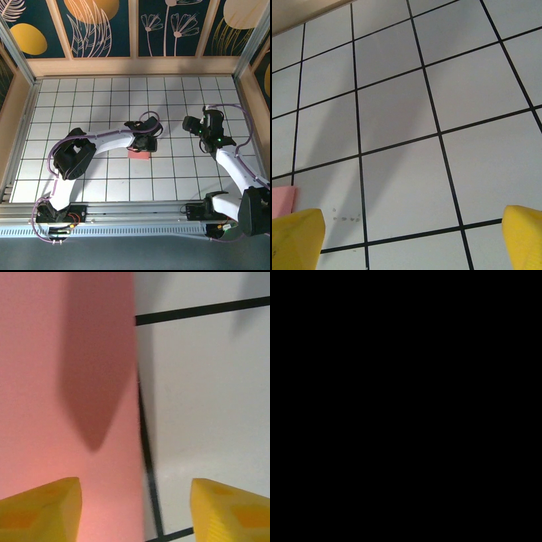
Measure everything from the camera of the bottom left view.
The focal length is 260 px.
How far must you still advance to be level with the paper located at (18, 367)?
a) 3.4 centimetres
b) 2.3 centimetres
b
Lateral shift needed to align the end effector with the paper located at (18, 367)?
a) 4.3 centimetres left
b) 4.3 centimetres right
a
